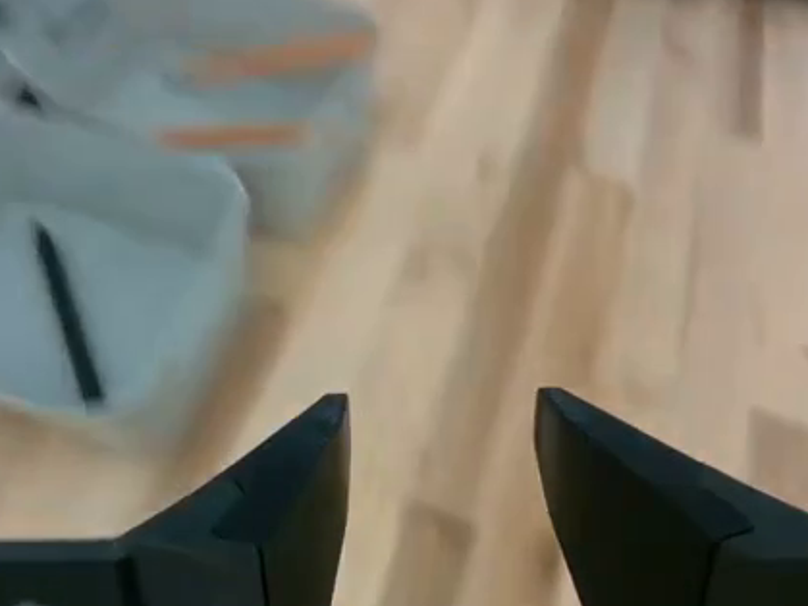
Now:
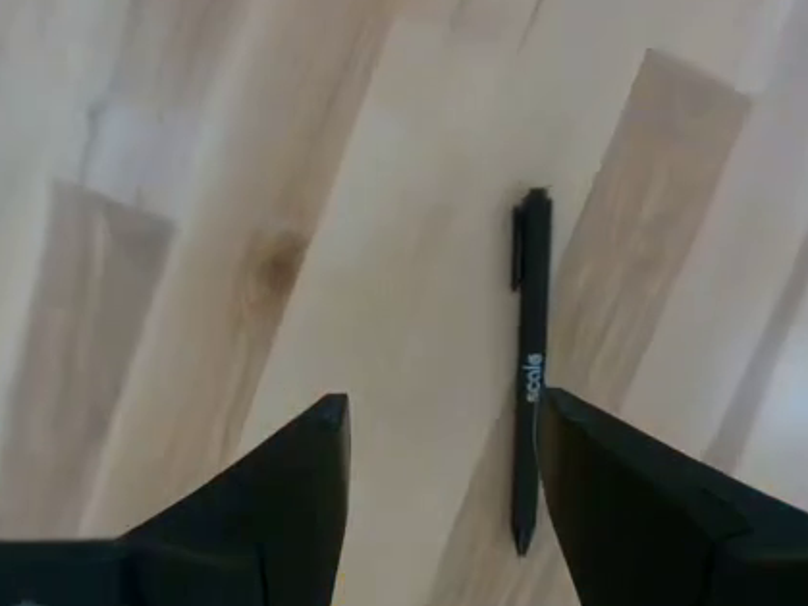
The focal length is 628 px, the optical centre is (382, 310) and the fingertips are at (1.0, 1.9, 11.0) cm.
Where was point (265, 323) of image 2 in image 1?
[542, 592]
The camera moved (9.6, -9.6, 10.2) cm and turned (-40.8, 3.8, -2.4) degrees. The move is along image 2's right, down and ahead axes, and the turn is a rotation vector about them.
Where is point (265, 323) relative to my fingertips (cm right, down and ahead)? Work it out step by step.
Same point in image 1: (542, 592)
Lens distortion: small
Corrected for the turn = (542, 592) rotated by (40.8, -3.8, 2.4) degrees = (488, 127)
Parallax in x = 488 − 265 = 223 px
Pixels from centre = 488 − 382 = 106 px
Depth = (focal length × move right − pixels from centre × move ahead) ÷ parallax = (628 × 9.6 − 106 × 10.2) ÷ 223 = (6028.8 − 1081.2) ÷ 223 = 4947.6 ÷ 223 = 22.2 cm
Right of the camera = (x − centre x) × depth ÷ focal length = (265 − 382) × 22.2 ÷ 628 = -4.1 cm
Down from the camera = (y − centre y) × depth ÷ focal length = (323 − 310) × 22.2 ÷ 628 = 0.5 cm
From the fingertips = (right, down, depth) − fingertips = (-4.1, 0.5, 22.2) − (1.0, 1.9, 11.0) = (-5.1, -1.4, 11.2) cm
Between the fingers? no
